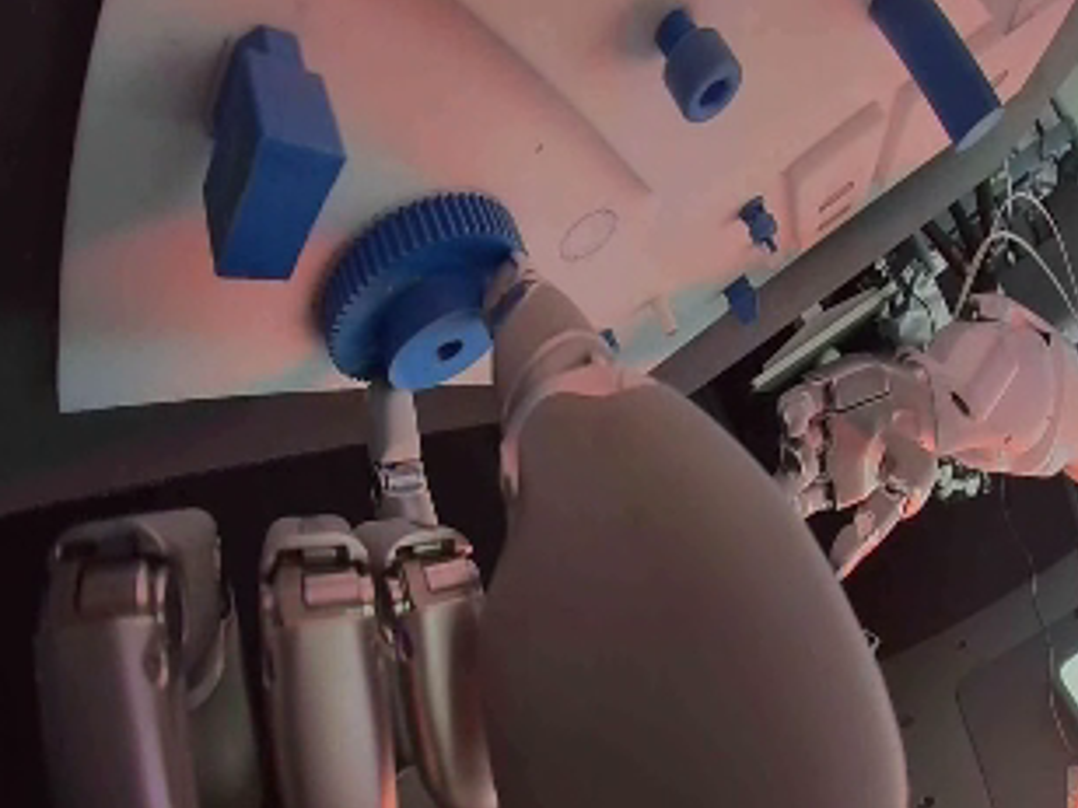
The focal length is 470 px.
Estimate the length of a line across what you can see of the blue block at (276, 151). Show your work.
Actual size ≈ 3.2 cm
Edge pixels: (263, 282), (289, 31)
Apparent size = √((289 − 263)² + (282 − 31)²) = 252 px
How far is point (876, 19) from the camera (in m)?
0.08
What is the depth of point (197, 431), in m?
0.15
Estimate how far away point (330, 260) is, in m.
0.10
